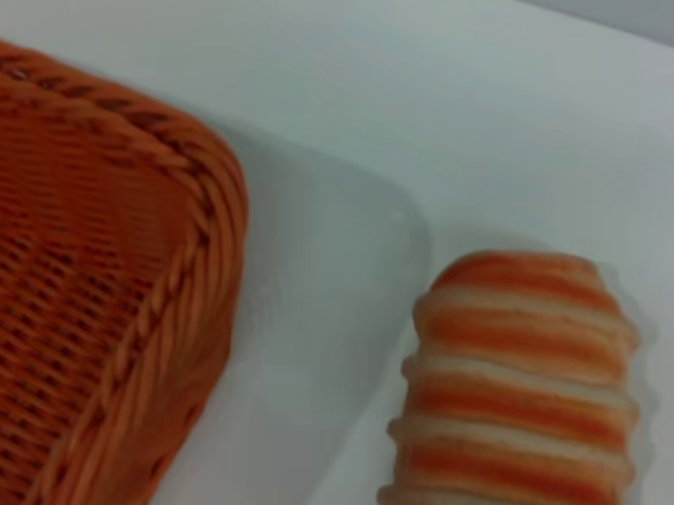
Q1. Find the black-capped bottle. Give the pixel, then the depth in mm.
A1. I'd need a view that shows the black-capped bottle, and this one doesn't.

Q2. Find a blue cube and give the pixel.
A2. I can't answer that: there isn't a blue cube in the photo.

